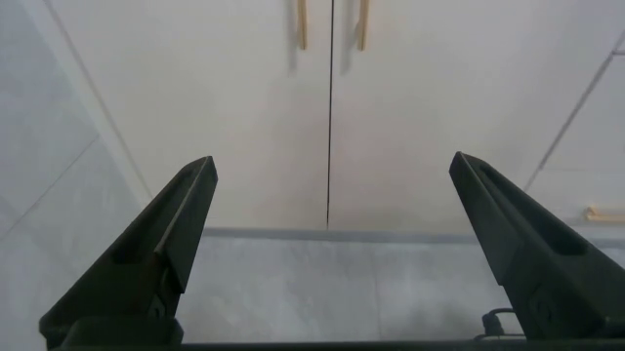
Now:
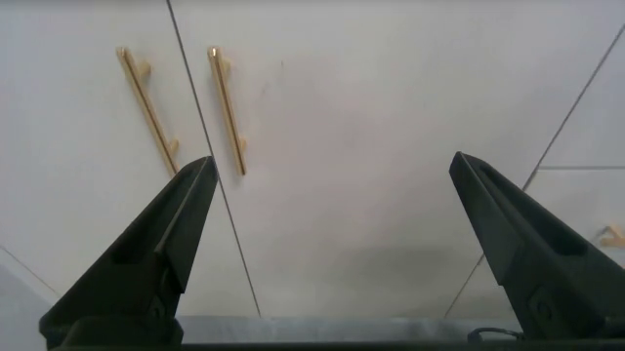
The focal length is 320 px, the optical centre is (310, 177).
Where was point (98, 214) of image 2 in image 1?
[222, 105]
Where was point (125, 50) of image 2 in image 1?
out of view
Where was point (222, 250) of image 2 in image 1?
[316, 148]
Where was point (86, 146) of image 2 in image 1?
[239, 29]
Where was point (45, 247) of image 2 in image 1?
[163, 144]
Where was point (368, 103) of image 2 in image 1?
out of view
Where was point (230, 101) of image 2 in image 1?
out of view
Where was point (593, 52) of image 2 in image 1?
out of view
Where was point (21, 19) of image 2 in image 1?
out of view
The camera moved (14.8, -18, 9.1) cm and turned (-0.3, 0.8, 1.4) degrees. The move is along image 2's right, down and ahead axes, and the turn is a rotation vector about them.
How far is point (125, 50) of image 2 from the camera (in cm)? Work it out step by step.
Match in image 1: out of view, so can't triangulate
Depth by eye ≈ 28.1 cm
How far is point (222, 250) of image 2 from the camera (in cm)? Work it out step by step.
Match in image 1: (316, 148)
Lens distortion: small
Corrected for the turn = (316, 148) rotated by (0.3, -0.8, -1.4) degrees = (311, 146)
Disparity in y = 146 − 250 = -104 px
Pixels from centre = 146 − 177 = -31 px
Depth = (focal length × move down − pixels from centre × move ahead) ÷ disparity = (320 × (-18) − (-31) × 9.1) ÷ (-104) = (-5760 − (-282.1)) ÷ (-104) = -5477.9 ÷ (-104) = 52.7 cm
